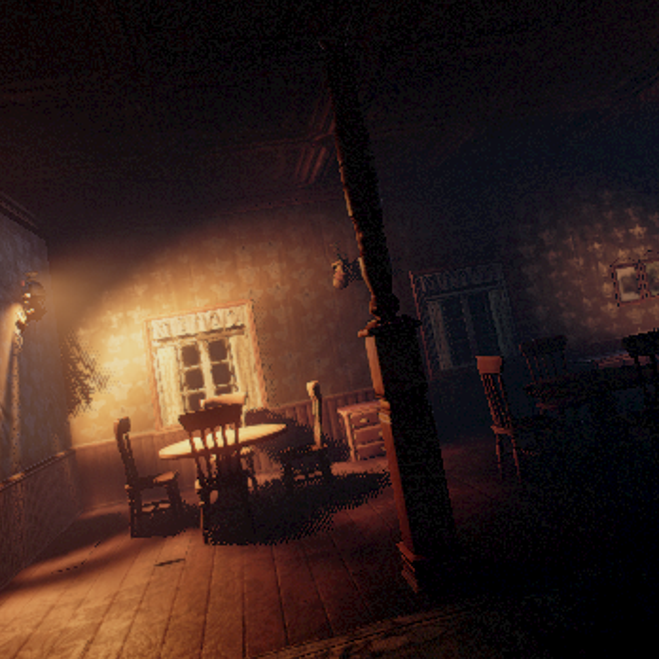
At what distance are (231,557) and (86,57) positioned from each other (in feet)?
13.5

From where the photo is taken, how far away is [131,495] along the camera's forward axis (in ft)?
21.5

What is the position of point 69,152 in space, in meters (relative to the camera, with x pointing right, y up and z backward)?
(-2.62, 1.79, -5.98)

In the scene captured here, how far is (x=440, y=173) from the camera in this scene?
9.30 meters

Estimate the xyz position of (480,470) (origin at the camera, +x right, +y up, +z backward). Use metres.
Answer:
(1.60, -1.47, -6.57)

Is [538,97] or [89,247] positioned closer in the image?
[538,97]

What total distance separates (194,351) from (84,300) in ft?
34.0

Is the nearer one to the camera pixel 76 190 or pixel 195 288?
pixel 76 190

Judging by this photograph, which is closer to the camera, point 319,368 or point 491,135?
point 491,135

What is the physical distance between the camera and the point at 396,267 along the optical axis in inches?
363

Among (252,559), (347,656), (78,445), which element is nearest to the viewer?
(347,656)

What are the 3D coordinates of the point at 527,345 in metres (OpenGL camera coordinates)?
(2.28, -0.16, -6.99)

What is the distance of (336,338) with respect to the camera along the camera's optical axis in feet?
29.6

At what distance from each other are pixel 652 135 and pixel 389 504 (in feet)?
24.6

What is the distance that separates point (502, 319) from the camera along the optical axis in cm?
938

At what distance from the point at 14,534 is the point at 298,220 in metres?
5.34

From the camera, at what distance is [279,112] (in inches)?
232

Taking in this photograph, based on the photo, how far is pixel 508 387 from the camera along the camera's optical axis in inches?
367

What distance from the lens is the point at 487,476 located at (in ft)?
20.6

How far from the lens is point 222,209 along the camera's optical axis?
8827 millimetres

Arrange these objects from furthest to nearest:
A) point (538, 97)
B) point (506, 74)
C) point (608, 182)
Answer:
point (608, 182) > point (538, 97) > point (506, 74)

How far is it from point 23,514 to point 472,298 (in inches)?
305

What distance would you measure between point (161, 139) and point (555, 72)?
415cm
